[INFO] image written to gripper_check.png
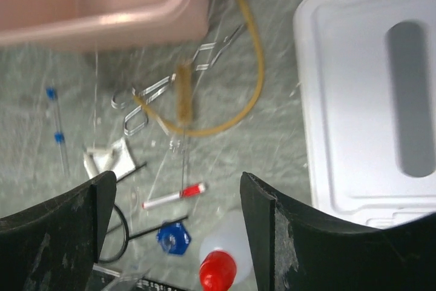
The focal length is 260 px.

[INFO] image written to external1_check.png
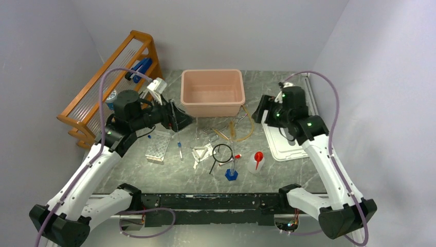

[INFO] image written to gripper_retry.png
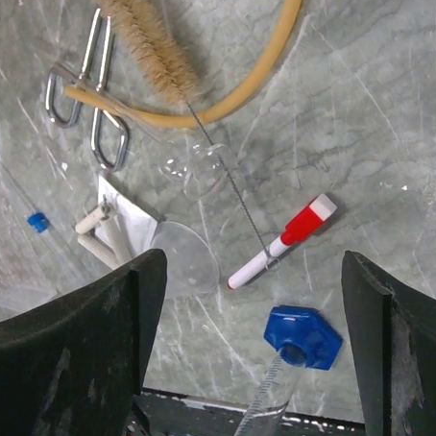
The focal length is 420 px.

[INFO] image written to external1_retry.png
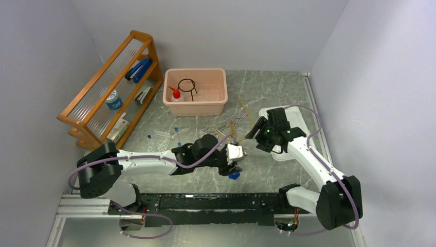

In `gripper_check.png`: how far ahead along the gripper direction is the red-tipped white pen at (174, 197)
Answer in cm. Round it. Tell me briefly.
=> The red-tipped white pen at (174, 197): 12 cm.
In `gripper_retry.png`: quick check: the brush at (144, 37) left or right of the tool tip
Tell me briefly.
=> Should be left.
